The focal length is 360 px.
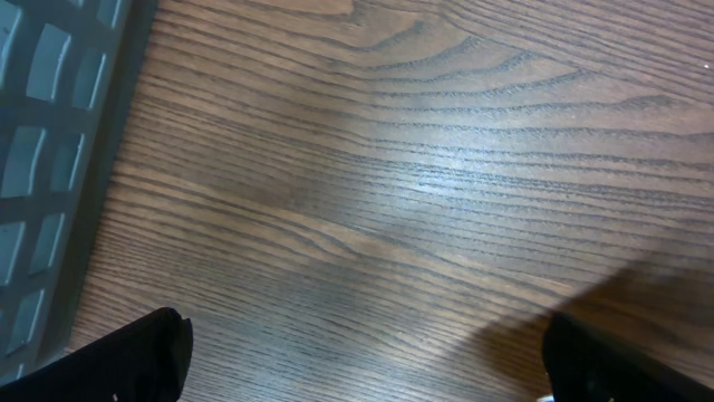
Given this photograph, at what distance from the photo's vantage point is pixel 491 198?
0.21 metres

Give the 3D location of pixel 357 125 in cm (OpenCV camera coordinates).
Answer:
(0.0, -4.3, 20.3)

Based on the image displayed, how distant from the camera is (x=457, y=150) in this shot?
204 mm

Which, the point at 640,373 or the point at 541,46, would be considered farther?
the point at 541,46

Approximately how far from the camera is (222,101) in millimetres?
202

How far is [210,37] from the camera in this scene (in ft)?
0.65

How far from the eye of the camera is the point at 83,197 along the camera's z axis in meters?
0.18

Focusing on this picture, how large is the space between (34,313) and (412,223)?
0.613 ft

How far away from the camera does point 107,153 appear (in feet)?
0.65

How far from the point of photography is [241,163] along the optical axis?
0.671ft

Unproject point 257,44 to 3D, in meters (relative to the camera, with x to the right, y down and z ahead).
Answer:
(-0.056, -0.087, 0.200)

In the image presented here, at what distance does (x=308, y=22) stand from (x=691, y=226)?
24.7 cm

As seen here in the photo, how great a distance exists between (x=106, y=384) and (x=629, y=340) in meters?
0.26

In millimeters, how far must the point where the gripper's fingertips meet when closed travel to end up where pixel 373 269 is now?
115

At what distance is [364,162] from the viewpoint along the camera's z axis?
0.20 metres

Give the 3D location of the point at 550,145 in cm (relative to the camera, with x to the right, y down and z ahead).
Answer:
(10.9, -3.2, 20.4)

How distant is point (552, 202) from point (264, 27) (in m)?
0.19

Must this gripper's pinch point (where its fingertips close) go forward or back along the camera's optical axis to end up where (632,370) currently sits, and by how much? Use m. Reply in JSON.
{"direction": "back", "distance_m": 0.030}

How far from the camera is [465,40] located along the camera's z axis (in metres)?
0.20

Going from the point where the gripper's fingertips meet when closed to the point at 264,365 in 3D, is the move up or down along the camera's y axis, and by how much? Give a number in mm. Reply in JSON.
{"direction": "down", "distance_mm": 63}

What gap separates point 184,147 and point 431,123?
0.457ft

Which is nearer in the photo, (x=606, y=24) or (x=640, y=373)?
(x=640, y=373)

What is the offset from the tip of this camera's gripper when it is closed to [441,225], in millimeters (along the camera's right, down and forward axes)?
(49, -21, 112)

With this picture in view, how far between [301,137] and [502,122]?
0.371 feet
